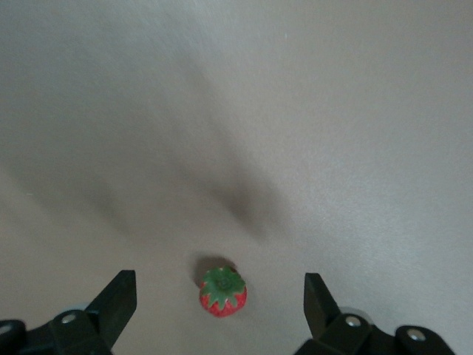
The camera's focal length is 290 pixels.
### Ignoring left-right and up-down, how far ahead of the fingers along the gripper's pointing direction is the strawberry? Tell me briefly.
The strawberry: 1 in.

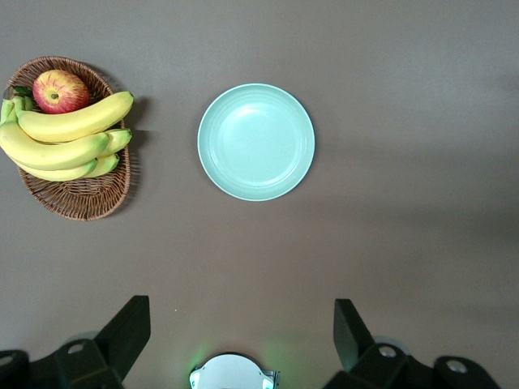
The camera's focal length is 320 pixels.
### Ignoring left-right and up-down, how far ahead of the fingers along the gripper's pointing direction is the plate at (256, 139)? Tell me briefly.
The plate: 16 in.

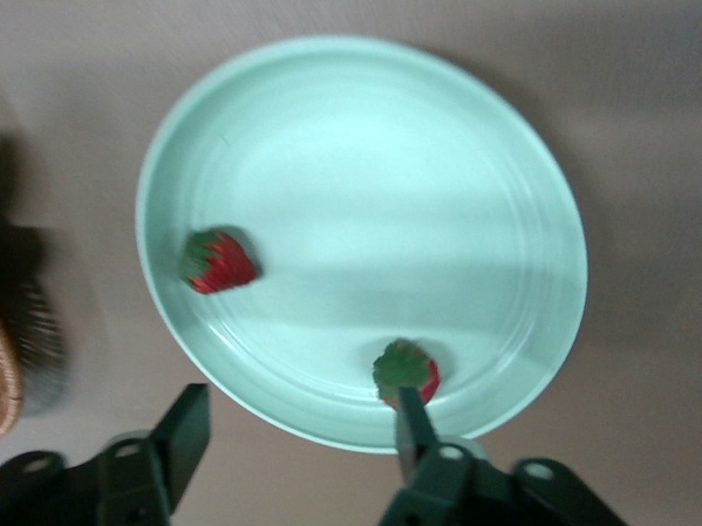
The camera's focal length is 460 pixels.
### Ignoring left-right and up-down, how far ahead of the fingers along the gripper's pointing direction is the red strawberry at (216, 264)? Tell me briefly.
The red strawberry at (216, 264): 2 in.

